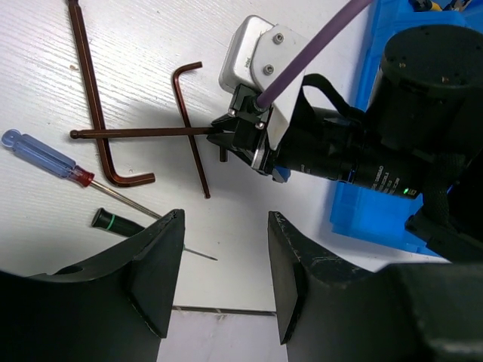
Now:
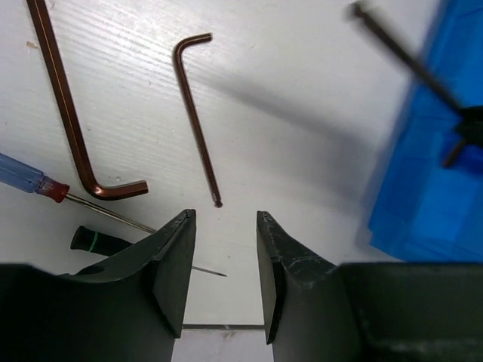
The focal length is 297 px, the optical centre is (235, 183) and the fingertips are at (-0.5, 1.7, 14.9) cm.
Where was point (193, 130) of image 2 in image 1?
[188, 135]
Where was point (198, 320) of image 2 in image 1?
[193, 302]
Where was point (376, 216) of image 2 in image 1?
[335, 210]
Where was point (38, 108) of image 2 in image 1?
[76, 114]
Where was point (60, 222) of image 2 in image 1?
[86, 204]
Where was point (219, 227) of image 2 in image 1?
[210, 216]
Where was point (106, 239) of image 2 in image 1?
[120, 220]
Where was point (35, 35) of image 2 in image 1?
[76, 61]
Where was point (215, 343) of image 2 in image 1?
[209, 325]
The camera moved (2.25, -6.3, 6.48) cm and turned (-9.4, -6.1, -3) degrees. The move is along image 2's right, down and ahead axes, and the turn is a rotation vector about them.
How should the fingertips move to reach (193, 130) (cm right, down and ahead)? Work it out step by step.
In image 1: (188, 135)
Lens distortion: small
Corrected for the turn = (188, 135) rotated by (9.4, 6.1, 3) degrees = (223, 82)
Shift in y = 82 − 130 = -48 px
Pixels from centre = 82 − 183 = -101 px
Depth = (focal length × move down − pixels from centre × move ahead) ÷ shift = (297 × (-6.3) − (-101) × 6.48) ÷ (-48) = (-1871.1 − (-654.48)) ÷ (-48) = -1216.62 ÷ (-48) = 25.3 cm
Right of the camera = (x − centre x) × depth ÷ focal length = (193 − 235) × 25.3 ÷ 297 = -3.6 cm
Down from the camera = (y − centre y) × depth ÷ focal length = (130 − 183) × 25.3 ÷ 297 = -4.5 cm
From the fingertips = (right, down, depth) − fingertips = (-3.6, -4.5, 25.3) − (-0.5, 1.7, 14.9) = (-3.1, -6.2, 10.4) cm
Between the fingers? no
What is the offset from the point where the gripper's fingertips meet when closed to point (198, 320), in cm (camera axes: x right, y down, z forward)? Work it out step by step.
In image 1: (193, 302)
Lens distortion: small
Corrected for the turn = (193, 302) rotated by (9.4, 6.1, 3) degrees = (222, 246)
Shift in y = 246 − 320 = -74 px
Pixels from centre = 246 − 183 = 63 px
Depth = (focal length × move down − pixels from centre × move ahead) ÷ shift = (297 × (-6.3) − 63 × 6.48) ÷ (-74) = (-1871.1 − 408.24) ÷ (-74) = -2279.34 ÷ (-74) = 30.8 cm
Right of the camera = (x − centre x) × depth ÷ focal length = (198 − 235) × 30.8 ÷ 297 = -3.8 cm
Down from the camera = (y − centre y) × depth ÷ focal length = (320 − 183) × 30.8 ÷ 297 = 14.2 cm
From the fingertips = (right, down, depth) − fingertips = (-3.8, 14.2, 30.8) − (-0.5, 1.7, 14.9) = (-3.3, 12.5, 15.9) cm
Between the fingers? no
